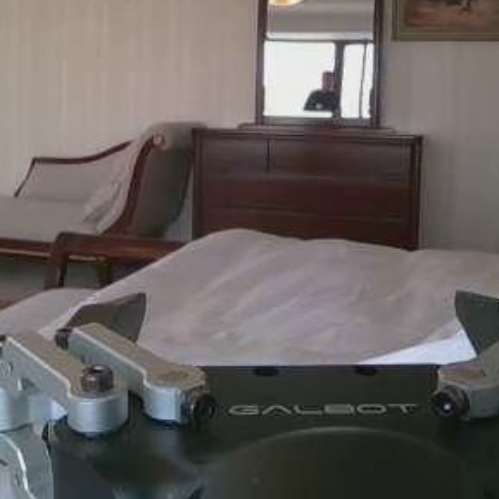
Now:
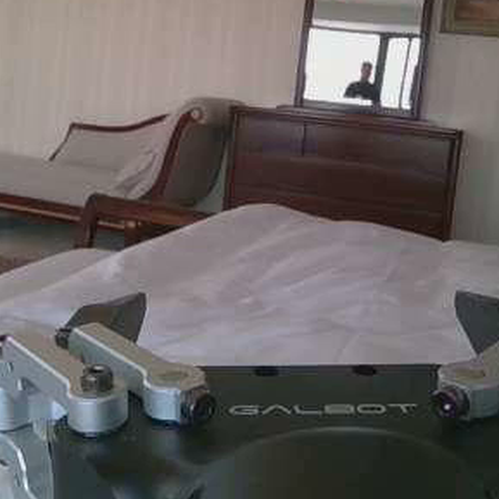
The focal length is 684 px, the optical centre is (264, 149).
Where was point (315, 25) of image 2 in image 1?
[270, 38]
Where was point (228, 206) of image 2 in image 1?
[198, 233]
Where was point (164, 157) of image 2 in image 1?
[130, 185]
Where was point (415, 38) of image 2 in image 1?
[369, 45]
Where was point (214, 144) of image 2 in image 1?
[179, 167]
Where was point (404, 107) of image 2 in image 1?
[364, 117]
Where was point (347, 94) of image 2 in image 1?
[308, 106]
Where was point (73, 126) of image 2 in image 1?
[35, 161]
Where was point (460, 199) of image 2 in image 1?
[425, 202]
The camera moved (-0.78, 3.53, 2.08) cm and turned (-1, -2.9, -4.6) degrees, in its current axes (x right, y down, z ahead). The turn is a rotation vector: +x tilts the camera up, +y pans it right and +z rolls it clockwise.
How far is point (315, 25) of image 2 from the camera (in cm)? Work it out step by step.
Match in image 1: (270, 38)
Lens distortion: small
Without the rotation = (270, 38) rotated by (1, 2.9, 4.6) degrees = (314, 28)
Parallax in y = 28 - 25 = 3 px, too small to triangulate
Estimated depth ~ 366.8 cm
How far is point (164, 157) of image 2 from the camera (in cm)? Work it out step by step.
Match in image 1: (130, 185)
Lens distortion: small
Without the rotation = (130, 185) rotated by (1, 2.9, 4.6) degrees = (164, 163)
Parallax in y = 163 - 157 = 6 px, too small to triangulate
Estimated depth ~ 322.1 cm
